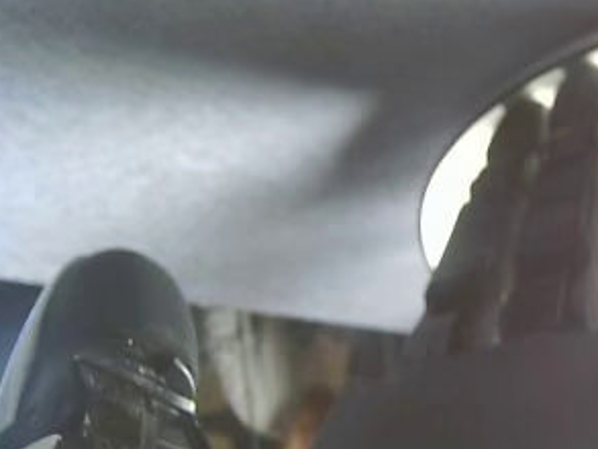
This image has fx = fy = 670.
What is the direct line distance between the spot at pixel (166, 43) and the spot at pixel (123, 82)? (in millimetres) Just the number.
20
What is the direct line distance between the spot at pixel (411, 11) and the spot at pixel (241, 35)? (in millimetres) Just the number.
40
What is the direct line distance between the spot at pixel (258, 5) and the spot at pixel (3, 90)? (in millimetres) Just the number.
68
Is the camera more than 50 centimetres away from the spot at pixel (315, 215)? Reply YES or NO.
NO
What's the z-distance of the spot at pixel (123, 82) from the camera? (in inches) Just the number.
7.2
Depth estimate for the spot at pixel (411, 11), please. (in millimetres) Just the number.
161
